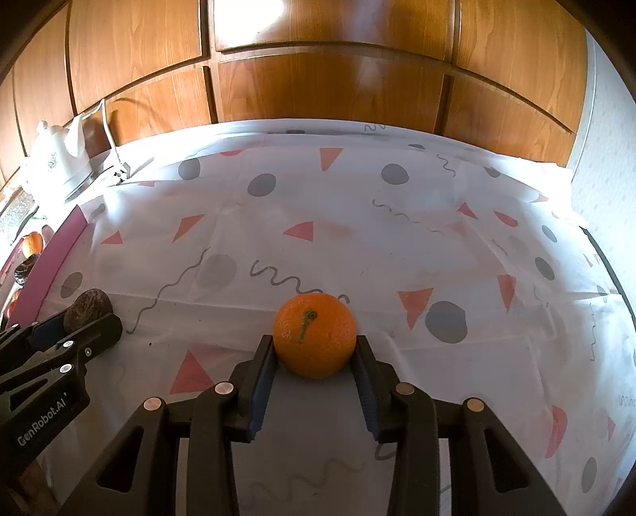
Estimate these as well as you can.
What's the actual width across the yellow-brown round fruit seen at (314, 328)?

around 1.5 inches

